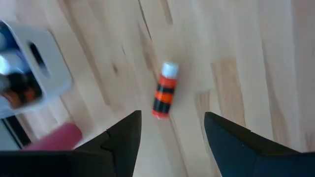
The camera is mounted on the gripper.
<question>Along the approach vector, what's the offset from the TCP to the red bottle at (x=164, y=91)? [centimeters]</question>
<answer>16.2 cm</answer>
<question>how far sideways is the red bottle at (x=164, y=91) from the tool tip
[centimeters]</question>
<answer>0.2 cm left</answer>
